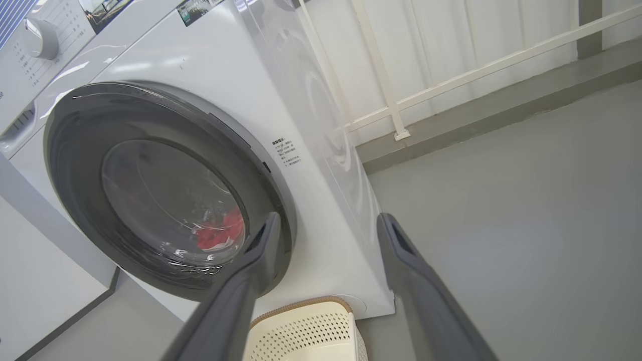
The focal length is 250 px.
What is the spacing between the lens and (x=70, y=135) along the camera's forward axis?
37.0cm

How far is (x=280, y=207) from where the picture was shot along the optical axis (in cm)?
36.9

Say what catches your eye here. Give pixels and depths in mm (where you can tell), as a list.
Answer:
- control knob (42, 38)
- basket (305, 331): 564 mm

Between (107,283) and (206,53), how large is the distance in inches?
70.55

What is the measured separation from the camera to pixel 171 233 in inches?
22.24

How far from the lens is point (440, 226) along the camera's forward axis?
70.8cm

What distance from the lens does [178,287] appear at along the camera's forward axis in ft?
1.731

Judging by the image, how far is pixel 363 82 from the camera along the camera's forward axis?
42.26 inches

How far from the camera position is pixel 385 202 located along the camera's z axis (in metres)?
0.915

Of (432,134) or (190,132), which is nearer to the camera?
(190,132)

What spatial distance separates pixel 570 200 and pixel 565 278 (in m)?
0.228

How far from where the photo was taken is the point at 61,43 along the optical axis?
33.7 centimetres

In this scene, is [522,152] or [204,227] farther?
[522,152]

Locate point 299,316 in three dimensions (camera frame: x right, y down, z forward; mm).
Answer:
(-46, 314, 549)

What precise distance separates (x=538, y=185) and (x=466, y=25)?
2.271ft

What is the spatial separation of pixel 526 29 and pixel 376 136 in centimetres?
71.1

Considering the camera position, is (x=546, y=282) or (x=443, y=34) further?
(x=443, y=34)

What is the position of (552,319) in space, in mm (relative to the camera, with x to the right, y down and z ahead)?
(418, 255, 411)
